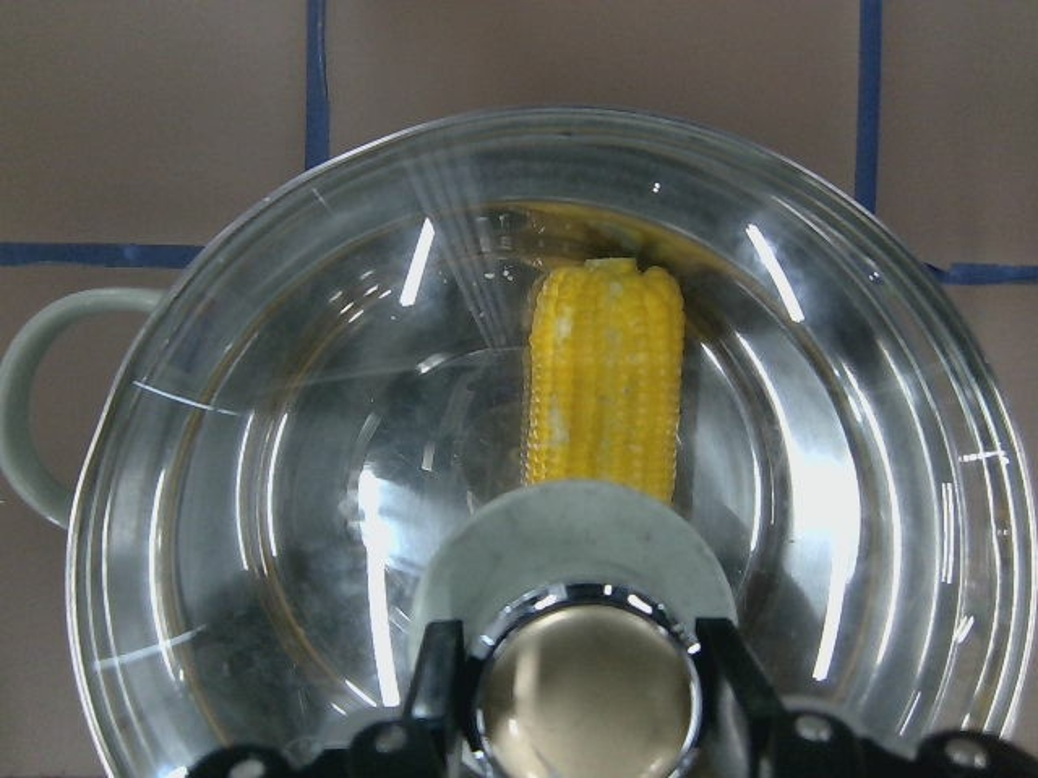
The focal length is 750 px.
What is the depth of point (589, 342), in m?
0.23
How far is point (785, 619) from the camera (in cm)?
27.2
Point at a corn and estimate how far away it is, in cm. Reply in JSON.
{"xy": [607, 336], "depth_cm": 23.2}
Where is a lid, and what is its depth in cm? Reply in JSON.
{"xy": [312, 420], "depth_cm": 26.8}
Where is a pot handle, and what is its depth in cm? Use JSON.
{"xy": [38, 487], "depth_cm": 20.3}
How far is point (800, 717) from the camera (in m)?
0.11
